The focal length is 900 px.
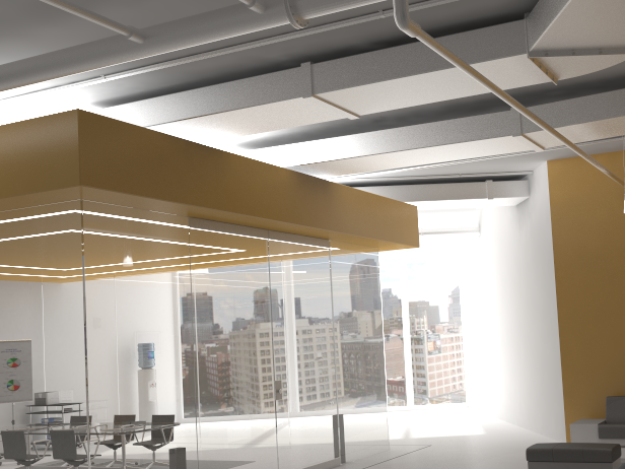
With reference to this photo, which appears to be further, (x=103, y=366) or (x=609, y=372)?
(x=609, y=372)

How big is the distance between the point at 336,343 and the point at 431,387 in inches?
370

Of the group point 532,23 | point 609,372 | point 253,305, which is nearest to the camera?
point 532,23

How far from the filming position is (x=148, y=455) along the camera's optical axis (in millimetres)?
9247

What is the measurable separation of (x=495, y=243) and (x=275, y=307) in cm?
777

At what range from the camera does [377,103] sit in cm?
892

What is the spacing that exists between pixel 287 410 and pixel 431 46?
675 centimetres

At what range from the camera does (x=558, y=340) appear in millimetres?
14101

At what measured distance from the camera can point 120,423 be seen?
8.93 meters

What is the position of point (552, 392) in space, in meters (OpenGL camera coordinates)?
(3.93, -2.58, -14.54)

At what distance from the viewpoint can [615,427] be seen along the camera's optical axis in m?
12.5

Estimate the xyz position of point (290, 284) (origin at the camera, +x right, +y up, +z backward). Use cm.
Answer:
(-29, -68, -1217)

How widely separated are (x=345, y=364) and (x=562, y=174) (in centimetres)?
463

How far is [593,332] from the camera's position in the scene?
13.8m

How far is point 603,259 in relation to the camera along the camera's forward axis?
45.4 feet

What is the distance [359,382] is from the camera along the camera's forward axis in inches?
539

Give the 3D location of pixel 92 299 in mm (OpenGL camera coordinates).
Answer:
(-2132, -638, -8785)

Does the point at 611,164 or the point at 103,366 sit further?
the point at 611,164

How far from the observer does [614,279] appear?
13732 mm

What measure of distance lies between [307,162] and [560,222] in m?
4.90

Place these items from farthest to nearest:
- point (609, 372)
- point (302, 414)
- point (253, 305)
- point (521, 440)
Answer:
1. point (521, 440)
2. point (609, 372)
3. point (302, 414)
4. point (253, 305)

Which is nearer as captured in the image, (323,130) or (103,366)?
(103,366)

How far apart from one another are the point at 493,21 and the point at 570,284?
7.13 metres
